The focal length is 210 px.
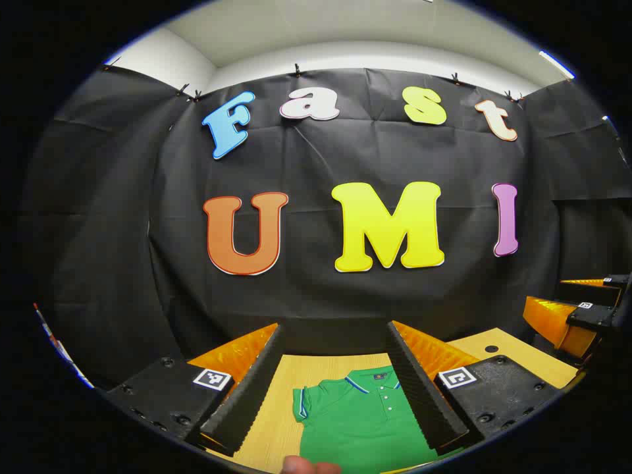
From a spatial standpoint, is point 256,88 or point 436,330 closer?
point 436,330

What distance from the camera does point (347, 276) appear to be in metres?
0.59

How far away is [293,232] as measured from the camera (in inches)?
24.12

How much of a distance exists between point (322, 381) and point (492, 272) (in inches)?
26.78

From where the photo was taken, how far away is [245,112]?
2.162ft

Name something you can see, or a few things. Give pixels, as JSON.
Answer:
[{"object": "table", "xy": [276, 421]}]

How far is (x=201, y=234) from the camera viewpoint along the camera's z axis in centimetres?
64.2

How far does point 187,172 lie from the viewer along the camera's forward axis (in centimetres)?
64.2

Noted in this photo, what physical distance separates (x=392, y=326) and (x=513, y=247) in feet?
2.46

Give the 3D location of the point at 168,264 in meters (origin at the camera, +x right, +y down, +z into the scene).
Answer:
(-0.533, 0.109, 0.612)

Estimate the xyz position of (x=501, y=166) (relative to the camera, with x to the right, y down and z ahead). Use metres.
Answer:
(0.696, -0.315, 0.524)

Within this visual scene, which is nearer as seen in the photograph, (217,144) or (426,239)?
(426,239)

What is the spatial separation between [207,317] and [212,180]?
0.54 meters

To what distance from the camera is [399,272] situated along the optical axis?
57.5cm

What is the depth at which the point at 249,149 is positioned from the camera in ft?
2.12

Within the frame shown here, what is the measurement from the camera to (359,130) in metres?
0.61

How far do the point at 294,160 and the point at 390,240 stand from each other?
0.41m
